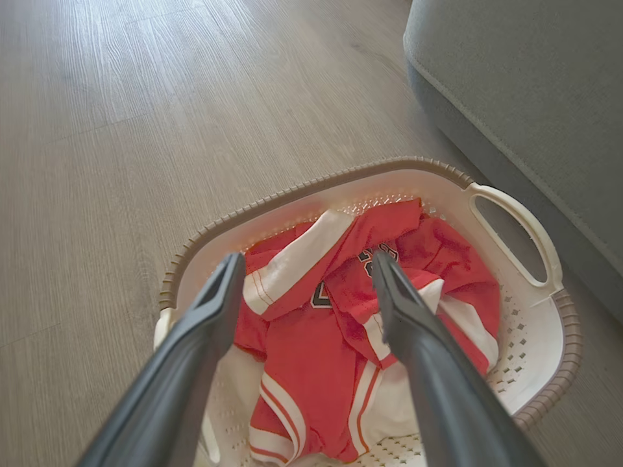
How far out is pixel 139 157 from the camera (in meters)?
0.501

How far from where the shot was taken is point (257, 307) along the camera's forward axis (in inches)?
10.36

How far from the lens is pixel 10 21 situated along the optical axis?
0.697 m

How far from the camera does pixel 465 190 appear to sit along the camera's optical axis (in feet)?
0.982

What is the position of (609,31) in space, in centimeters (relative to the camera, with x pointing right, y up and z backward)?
(24.5, 16.6, -23.8)

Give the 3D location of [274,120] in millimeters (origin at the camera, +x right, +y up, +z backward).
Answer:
(-64, 195, -542)

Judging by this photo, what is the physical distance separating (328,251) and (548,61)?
0.913 ft

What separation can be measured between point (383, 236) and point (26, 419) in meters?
0.427

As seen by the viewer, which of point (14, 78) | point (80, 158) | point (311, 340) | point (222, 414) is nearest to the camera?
point (222, 414)

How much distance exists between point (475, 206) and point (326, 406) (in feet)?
0.751

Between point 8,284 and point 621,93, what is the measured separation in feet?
2.288

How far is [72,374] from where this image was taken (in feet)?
1.172

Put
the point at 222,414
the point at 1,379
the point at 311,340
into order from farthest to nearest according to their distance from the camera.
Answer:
the point at 1,379
the point at 311,340
the point at 222,414

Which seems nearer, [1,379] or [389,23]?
[1,379]

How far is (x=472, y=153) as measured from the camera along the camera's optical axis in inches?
17.00

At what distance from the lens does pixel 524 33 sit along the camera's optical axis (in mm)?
294

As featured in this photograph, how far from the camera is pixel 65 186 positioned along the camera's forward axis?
0.476 metres

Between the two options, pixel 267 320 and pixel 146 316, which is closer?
pixel 267 320

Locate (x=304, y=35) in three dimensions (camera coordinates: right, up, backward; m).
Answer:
(-0.016, 0.426, -0.665)

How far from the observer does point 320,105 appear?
0.561 meters

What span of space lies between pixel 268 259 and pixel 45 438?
312 mm

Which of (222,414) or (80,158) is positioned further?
(80,158)

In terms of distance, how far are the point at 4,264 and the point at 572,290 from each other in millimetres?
768
